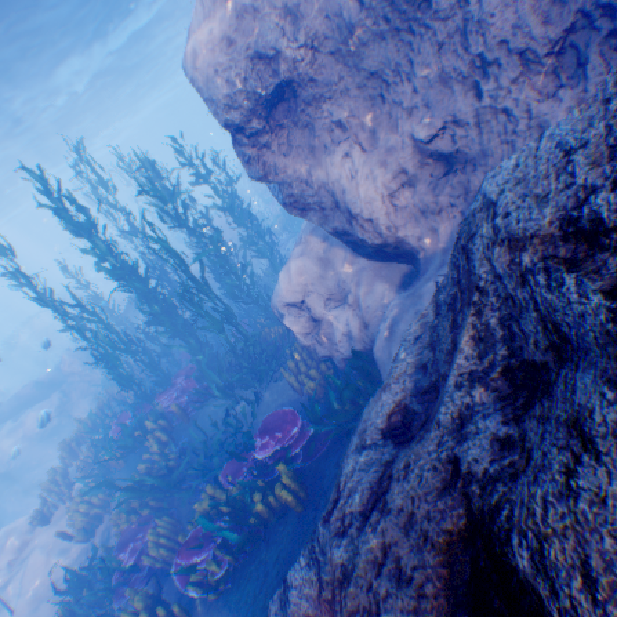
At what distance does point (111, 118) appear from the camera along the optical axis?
137 ft

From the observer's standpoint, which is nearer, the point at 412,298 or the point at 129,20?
the point at 412,298

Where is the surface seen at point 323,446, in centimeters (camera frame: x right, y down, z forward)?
(23, 234, 758)

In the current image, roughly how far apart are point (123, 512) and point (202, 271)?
19.5 feet

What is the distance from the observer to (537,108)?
5.36 metres

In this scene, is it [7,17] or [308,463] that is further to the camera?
[7,17]

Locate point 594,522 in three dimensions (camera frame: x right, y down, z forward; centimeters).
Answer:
(103, 77, 168)

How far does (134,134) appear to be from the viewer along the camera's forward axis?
66809 millimetres

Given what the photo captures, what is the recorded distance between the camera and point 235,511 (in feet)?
24.3

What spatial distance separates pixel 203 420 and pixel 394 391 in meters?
7.30

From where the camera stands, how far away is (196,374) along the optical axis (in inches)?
464

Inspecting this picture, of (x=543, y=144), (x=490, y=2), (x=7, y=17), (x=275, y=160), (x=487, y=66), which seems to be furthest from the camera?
(x=7, y=17)

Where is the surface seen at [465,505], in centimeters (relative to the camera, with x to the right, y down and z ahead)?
(84, 106, 246)

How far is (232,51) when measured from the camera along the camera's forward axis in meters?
6.93

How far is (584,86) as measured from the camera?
16.1 feet

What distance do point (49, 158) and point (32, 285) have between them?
33255 millimetres

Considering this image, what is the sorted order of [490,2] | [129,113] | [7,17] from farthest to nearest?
[129,113] → [7,17] → [490,2]

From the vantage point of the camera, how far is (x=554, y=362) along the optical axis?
7.64 ft

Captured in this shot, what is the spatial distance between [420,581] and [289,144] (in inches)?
266

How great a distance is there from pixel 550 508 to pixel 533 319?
1.00 meters

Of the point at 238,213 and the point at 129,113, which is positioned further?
the point at 129,113

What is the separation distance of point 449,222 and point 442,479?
4644 mm

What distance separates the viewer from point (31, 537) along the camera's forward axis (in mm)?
13076
